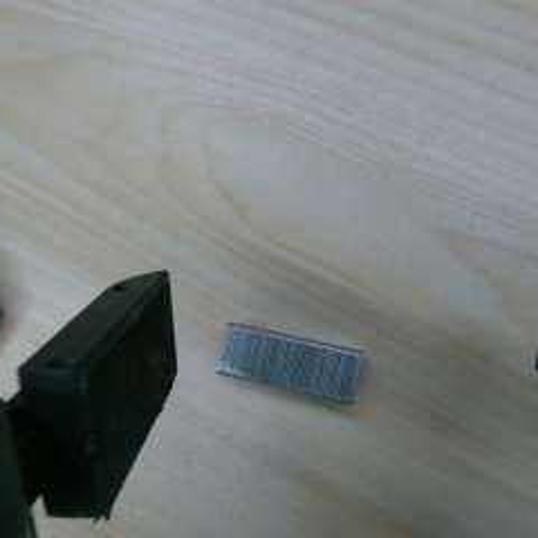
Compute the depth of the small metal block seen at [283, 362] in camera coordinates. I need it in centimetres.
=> Around 11.7 centimetres
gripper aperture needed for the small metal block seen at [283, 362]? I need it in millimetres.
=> Around 12 millimetres
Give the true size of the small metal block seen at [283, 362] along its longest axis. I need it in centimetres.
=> Around 3.4 centimetres
